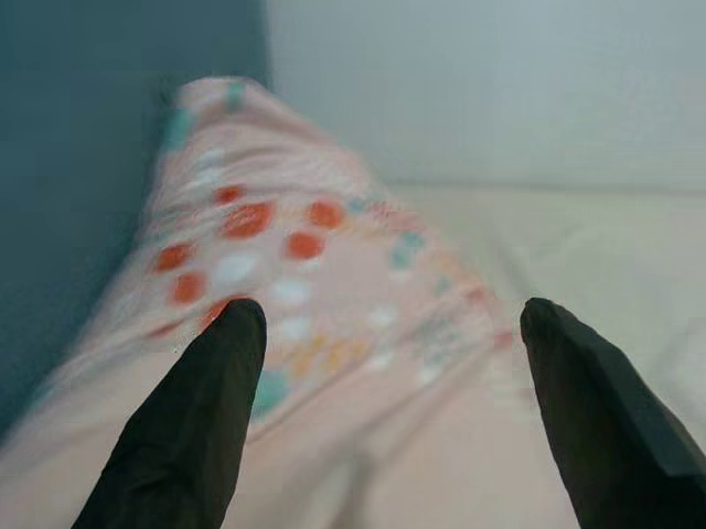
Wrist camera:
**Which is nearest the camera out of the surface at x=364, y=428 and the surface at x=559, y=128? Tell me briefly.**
The surface at x=364, y=428 is nearer.

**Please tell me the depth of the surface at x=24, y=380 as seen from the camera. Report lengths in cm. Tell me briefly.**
It's roughly 22.6 cm from the lens.

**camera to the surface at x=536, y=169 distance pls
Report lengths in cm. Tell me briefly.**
That's 87.3 cm.

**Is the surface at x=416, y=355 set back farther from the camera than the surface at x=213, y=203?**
no

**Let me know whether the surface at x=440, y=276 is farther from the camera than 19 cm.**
yes

